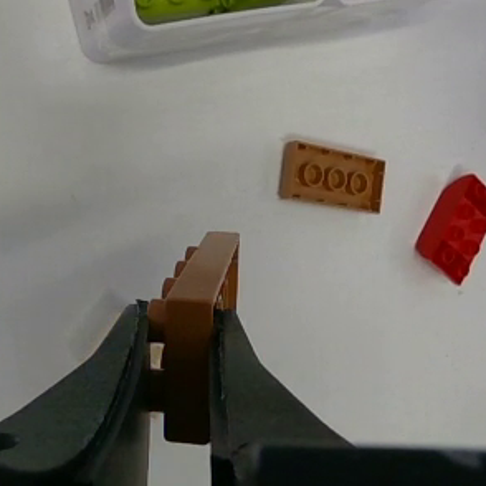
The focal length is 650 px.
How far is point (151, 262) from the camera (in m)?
0.327
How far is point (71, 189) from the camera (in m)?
0.307
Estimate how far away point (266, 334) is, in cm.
35.9
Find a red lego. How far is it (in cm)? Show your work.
Pixel: (462, 217)
Opposite edges: (437, 267), (480, 181)
Apparent size = √((480 - 437)² + (267 - 181)²) = 96 px
True size ≈ 6.1 cm
Distance = focal length · true size / apparent size = 650 · 6.1 / 96 = 41.3 cm
